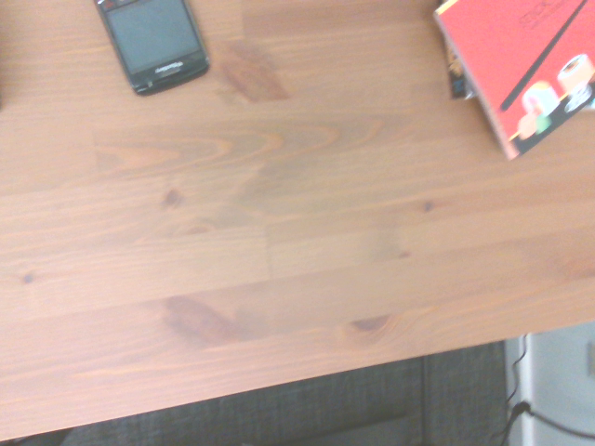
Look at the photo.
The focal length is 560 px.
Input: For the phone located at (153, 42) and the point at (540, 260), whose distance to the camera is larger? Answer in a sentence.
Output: The point at (540, 260), it's more distant.
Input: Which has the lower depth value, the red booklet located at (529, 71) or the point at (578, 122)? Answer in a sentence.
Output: It's the red booklet located at (529, 71).
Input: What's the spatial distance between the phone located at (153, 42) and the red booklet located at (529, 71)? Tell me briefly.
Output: Just about 0.28 metres.
